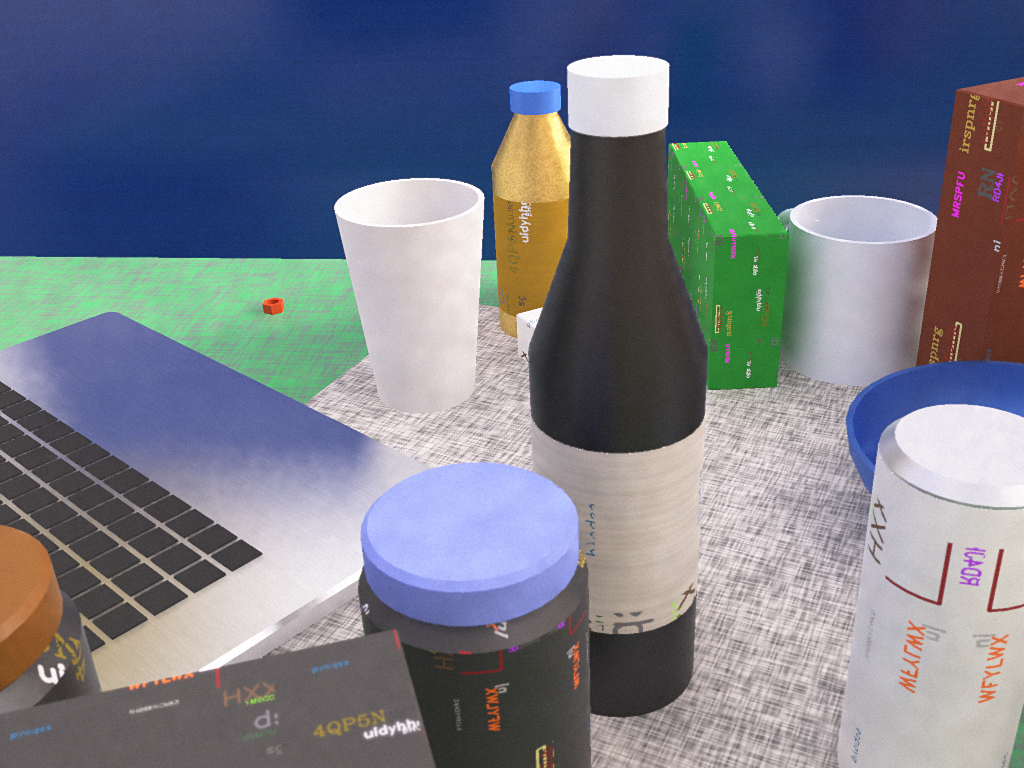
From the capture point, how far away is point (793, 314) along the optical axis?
0.629 metres

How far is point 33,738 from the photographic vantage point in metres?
0.183

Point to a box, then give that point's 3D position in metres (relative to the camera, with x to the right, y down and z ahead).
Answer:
[728,262], at (0.116, -0.065, 0.587)

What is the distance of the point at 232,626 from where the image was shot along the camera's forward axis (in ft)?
1.451

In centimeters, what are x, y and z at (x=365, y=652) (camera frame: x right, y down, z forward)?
(-2.7, 4.9, 19.8)

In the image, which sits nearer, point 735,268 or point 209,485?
point 209,485

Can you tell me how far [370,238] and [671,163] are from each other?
0.256 meters

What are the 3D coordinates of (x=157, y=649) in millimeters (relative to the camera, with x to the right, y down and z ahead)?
(-140, 105, 432)

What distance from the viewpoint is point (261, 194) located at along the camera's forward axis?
1.001 meters

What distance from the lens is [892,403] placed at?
534 mm

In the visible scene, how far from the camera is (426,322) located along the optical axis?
0.583 meters

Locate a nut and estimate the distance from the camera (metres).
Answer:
(273,306), 0.743 metres

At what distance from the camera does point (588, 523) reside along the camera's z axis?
1.205ft

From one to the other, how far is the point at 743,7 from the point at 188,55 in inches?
18.57

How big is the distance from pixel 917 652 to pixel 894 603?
1.6 centimetres

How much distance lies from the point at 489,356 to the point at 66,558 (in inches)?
11.01

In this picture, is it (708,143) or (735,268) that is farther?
(708,143)

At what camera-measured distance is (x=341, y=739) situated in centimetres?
18.0

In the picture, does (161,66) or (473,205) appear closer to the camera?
(473,205)
